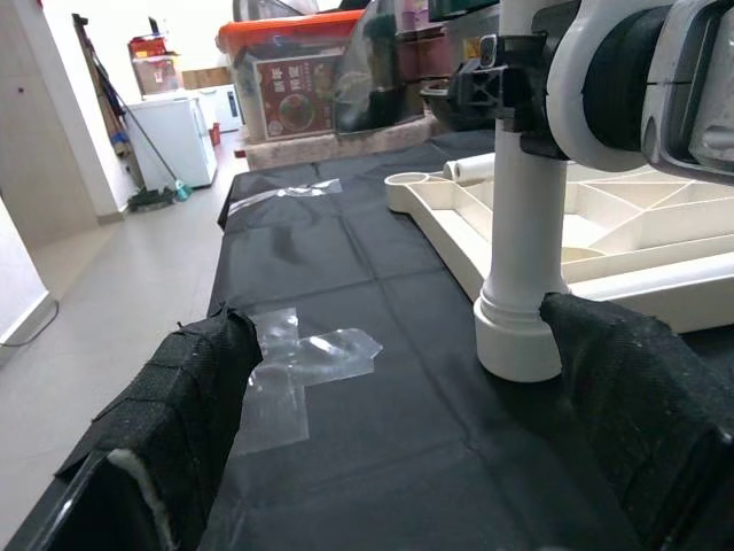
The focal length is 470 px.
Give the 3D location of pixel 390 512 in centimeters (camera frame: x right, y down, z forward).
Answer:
(1.0, 10.4, 20.4)

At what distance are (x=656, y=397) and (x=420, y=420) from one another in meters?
0.195

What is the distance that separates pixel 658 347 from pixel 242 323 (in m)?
0.076

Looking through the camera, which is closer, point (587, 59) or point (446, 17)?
point (587, 59)

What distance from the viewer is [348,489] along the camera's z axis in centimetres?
21.8

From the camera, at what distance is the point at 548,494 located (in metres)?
0.203

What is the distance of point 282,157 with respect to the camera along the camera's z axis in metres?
1.193

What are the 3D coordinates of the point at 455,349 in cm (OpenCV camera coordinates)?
(5.8, 4.9, 30.8)

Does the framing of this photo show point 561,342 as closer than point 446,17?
Yes

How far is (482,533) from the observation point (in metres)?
0.190

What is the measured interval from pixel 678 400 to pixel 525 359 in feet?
0.671

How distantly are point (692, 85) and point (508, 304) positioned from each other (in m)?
0.150

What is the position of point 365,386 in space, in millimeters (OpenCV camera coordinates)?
(-2, 68, 285)

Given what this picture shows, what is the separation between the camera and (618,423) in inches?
3.04

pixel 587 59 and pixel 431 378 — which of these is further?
pixel 431 378

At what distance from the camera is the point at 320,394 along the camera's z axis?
0.282m

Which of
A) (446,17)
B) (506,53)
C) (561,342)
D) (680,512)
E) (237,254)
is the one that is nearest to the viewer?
(680,512)

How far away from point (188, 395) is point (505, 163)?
0.657 ft

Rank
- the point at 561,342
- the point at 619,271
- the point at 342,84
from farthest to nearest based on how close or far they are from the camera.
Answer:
1. the point at 342,84
2. the point at 619,271
3. the point at 561,342

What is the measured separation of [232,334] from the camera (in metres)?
0.091

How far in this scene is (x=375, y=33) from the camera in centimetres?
121.5

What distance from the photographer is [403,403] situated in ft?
0.878

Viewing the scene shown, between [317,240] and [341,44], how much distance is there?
0.841 metres
